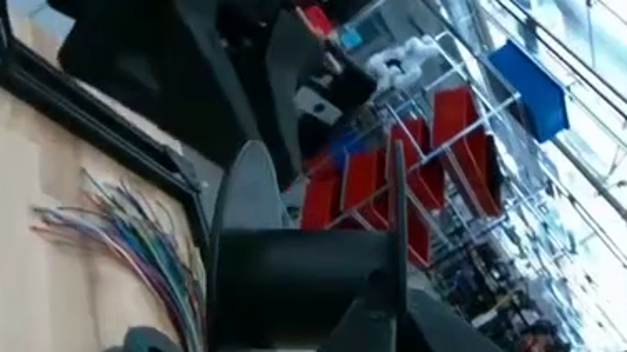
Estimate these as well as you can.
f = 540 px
camera range to the point at column 472, row 160	10 feet
3D distance between the point at column 179, row 241 and the point at column 472, row 160	9 feet
the point at column 34, row 324 vs the point at column 607, row 324 nearer	the point at column 34, row 324
the point at column 456, row 271 range from camera	17 feet
the point at column 179, row 241 observed depth	2 feet
distance from the point at column 607, row 324 to the point at column 456, row 271	5 feet
